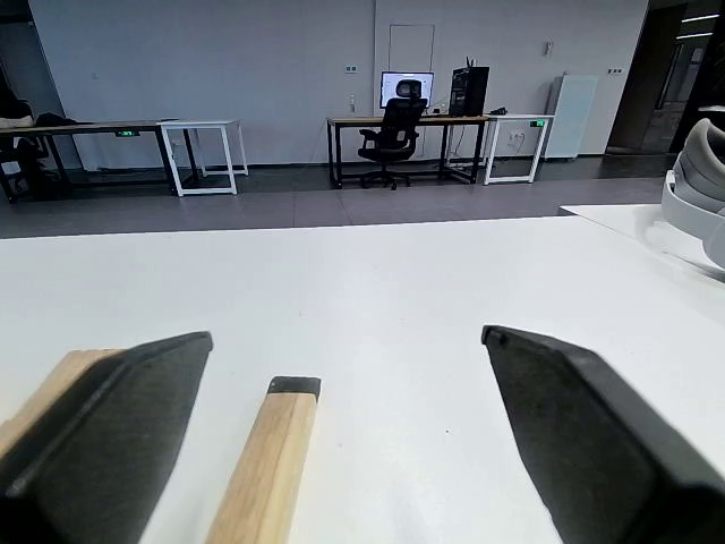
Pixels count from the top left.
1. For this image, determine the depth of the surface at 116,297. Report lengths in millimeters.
281
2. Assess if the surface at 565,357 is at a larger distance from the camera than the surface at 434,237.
No.
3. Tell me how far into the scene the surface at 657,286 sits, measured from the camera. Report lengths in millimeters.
286
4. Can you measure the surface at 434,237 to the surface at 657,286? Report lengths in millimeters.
197
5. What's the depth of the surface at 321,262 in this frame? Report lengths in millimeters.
325
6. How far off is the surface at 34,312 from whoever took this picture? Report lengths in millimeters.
262
